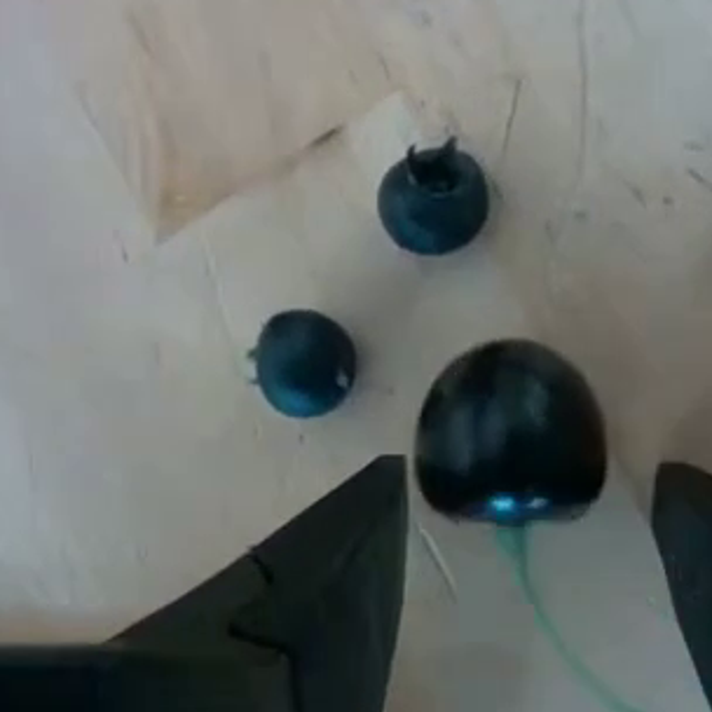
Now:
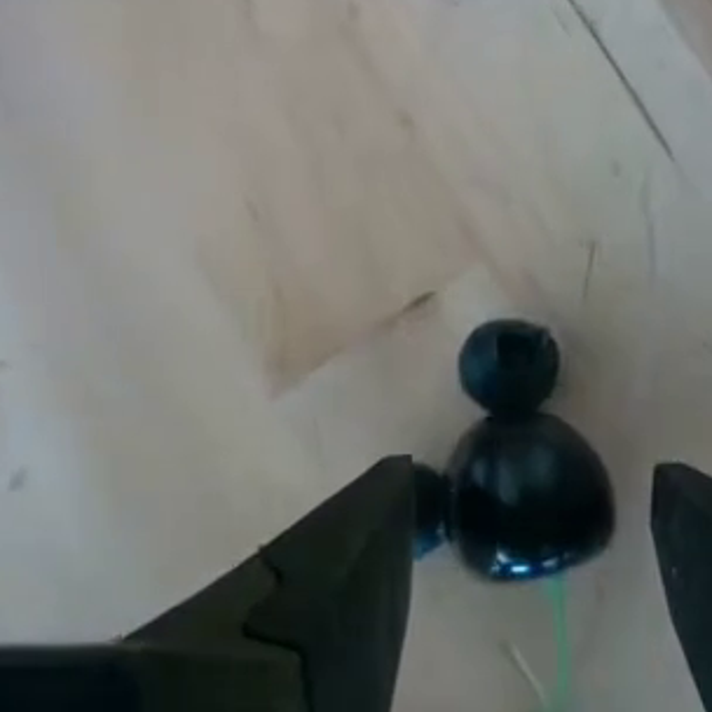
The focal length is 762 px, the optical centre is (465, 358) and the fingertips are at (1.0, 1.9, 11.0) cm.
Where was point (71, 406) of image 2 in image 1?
out of view
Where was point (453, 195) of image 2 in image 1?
[369, 20]
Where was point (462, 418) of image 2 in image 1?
[372, 268]
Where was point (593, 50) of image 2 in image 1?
out of view
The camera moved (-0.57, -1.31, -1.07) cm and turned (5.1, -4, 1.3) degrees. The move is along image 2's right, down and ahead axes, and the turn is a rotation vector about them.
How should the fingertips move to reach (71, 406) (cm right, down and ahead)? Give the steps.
Same point in image 1: out of view, so can't triangulate
Depth by eye ~ 13.9 cm
Right of the camera = (x - centre x) * depth / focal length = (71 - 465) * 13.9 / 762 = -7.2 cm
Down from the camera = (y - centre y) * depth / focal length = (406 - 358) * 13.9 / 762 = 0.9 cm
Offset = (right, down, depth) - fingertips = (-7.2, 0.9, 13.9) - (1.0, 1.9, 11.0) = (-8.2, -1.0, 2.9) cm
If I closed now, would that point be between the fingertips? no
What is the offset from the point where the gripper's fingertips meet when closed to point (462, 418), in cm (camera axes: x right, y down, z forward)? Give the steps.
Same point in image 1: (372, 268)
Lens distortion: small
Corrected for the turn = (372, 268) rotated by (-5.1, 4, -1.3) degrees = (425, 338)
Shift in y = 338 - 418 = -80 px
Pixels from centre = 338 - 358 = -20 px
Depth = (focal length * move down - pixels from centre * move ahead) / shift = (762 * (-1.31) - (-20) * (-1.07)) / (-80) = (-998.22 - 21.4) / (-80) = -1019.62 / (-80) = 12.7 cm
Right of the camera = (x - centre x) * depth / focal length = (462 - 465) * 12.7 / 762 = 0.0 cm
Down from the camera = (y - centre y) * depth / focal length = (418 - 358) * 12.7 / 762 = 1.0 cm
Offset = (right, down, depth) - fingertips = (0.0, 1.0, 12.7) - (1.0, 1.9, 11.0) = (-1.0, -0.9, 1.7) cm
If I closed now, would that point be between the fingertips? no
